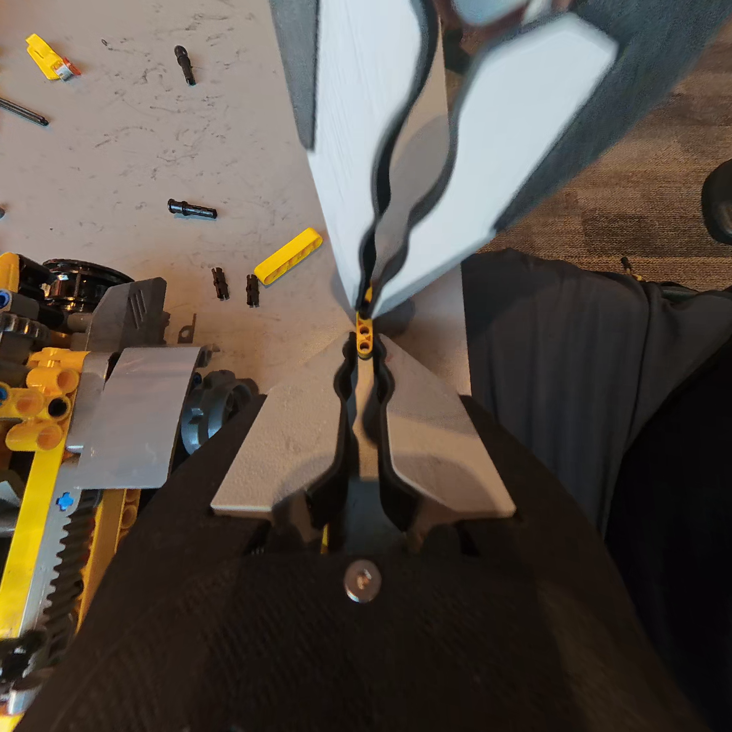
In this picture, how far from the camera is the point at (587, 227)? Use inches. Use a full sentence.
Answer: The point at (587, 227) has a depth from the camera of 37.6 in.
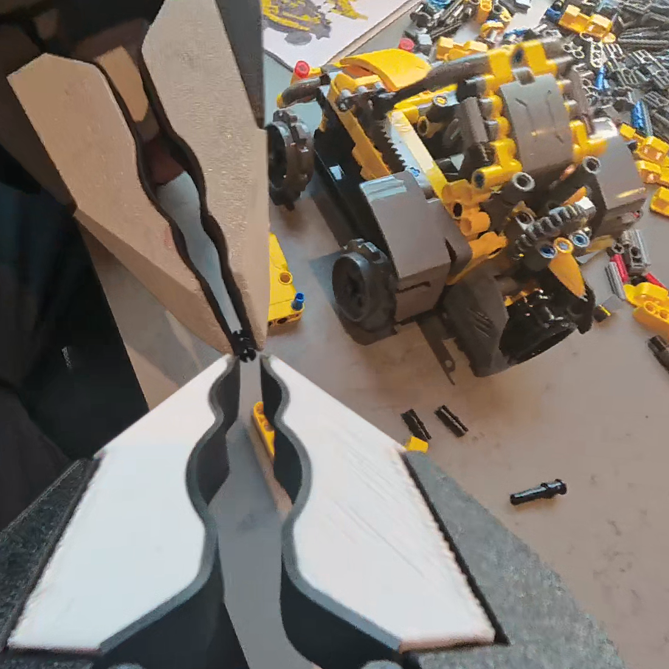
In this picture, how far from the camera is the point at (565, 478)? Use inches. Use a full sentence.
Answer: The point at (565, 478) has a depth from the camera of 9.4 in.
